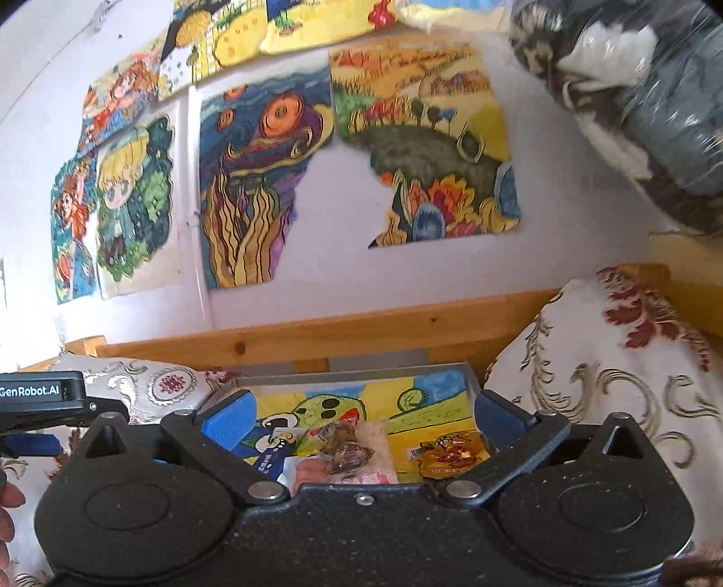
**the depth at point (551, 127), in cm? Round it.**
Point (551, 127) sits about 43 centimeters away.

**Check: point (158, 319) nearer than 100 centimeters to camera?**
Yep

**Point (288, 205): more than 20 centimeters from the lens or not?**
Yep

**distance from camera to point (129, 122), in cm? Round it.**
Roughly 51 centimeters.

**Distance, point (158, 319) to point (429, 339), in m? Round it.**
About 0.51 meters, straight-line.

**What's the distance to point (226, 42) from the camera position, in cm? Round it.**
46 centimeters or so.

